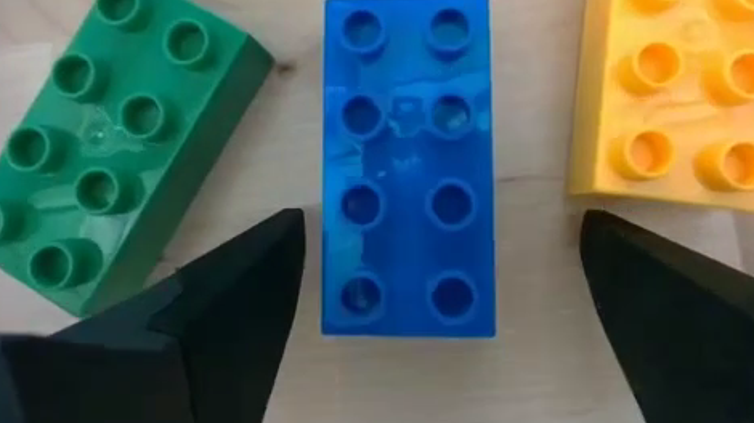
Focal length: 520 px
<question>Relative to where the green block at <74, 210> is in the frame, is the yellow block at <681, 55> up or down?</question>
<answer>up</answer>
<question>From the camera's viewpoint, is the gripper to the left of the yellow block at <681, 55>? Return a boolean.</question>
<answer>true</answer>
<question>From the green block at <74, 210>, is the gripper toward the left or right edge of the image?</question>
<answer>right</answer>
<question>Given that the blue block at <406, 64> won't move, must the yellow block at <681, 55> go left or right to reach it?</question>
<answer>left</answer>
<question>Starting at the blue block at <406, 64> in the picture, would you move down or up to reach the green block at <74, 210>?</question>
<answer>down</answer>
